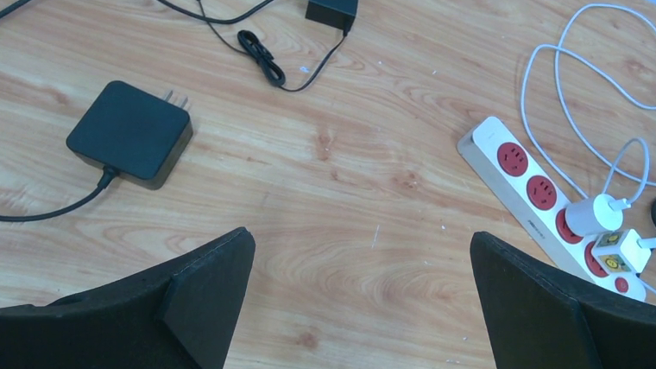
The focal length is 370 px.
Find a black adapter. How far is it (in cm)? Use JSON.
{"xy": [130, 136], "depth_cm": 26.7}
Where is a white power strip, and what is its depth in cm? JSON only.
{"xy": [491, 150], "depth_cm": 37.0}
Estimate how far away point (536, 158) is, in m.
0.426
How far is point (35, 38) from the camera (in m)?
0.294
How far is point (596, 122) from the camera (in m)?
0.477
